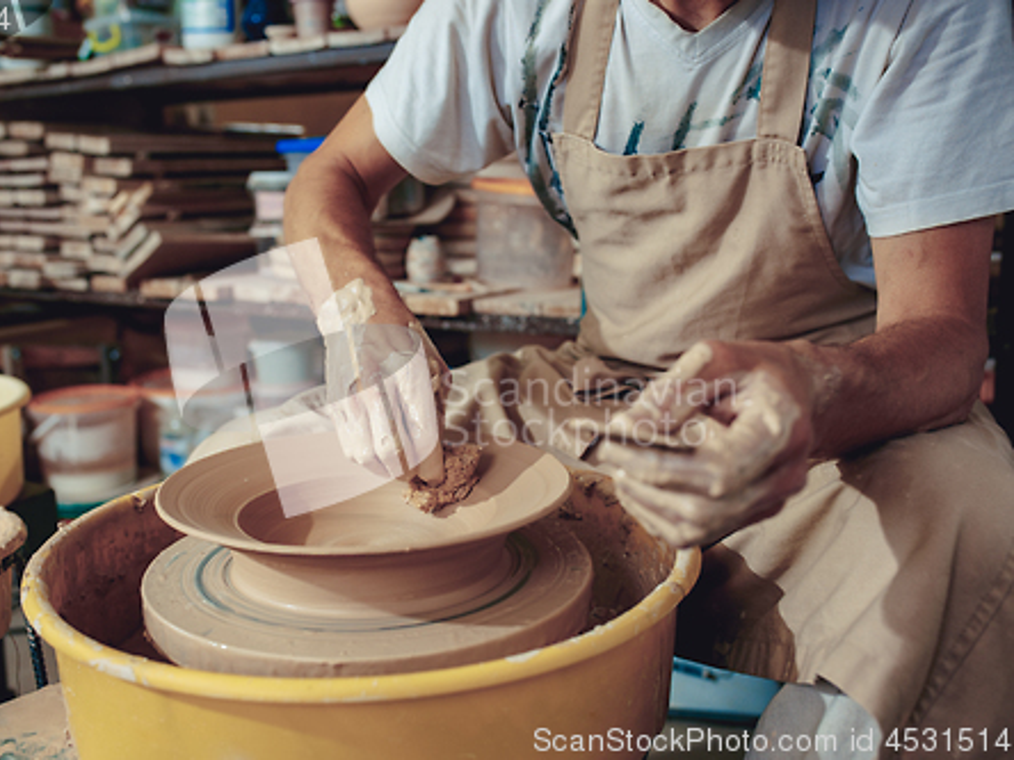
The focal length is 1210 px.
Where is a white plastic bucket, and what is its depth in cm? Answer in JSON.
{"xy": [85, 439], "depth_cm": 178.1}
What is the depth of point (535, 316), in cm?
156.2
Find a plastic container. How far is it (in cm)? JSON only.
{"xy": [170, 421], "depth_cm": 188.8}
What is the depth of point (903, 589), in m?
0.93
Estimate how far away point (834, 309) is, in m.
1.14
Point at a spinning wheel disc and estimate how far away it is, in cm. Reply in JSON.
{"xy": [371, 619], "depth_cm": 95.1}
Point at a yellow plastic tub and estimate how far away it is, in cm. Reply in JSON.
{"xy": [352, 706], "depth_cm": 86.5}
